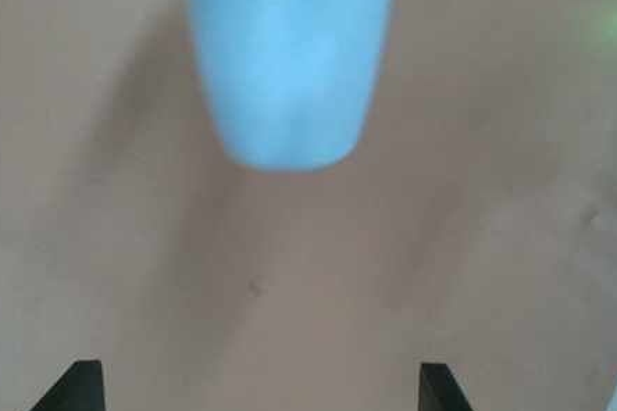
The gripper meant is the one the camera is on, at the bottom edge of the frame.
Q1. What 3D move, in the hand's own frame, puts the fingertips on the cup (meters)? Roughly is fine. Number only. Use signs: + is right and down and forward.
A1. 0.01, -0.14, 0.09

